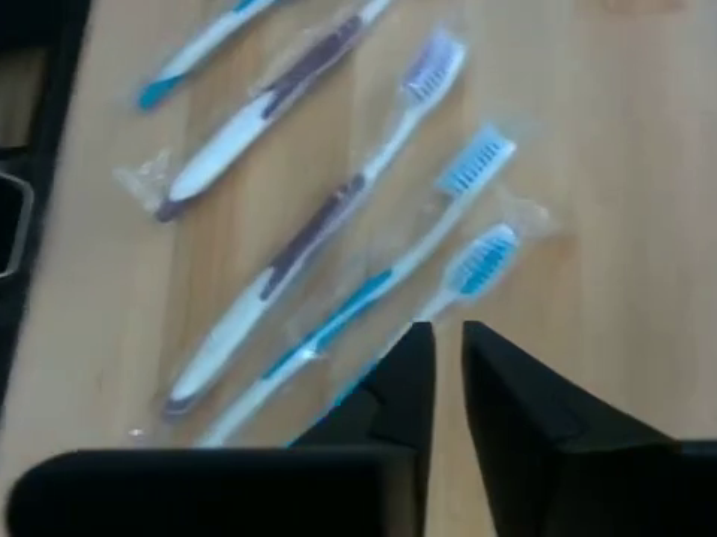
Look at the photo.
Left or right: where is the blue-bristled toothbrush located at <483, 158> relative to the jaws? Right.
Robot, how far up or down in your own frame do you need to shift to line up with the blue-bristled toothbrush located at <483, 158> in cm? Up 2.9 cm.
How much more forward travel do the fingers need to be level with the blue-bristled toothbrush located at <483, 158> in cm? About 8.6 cm.
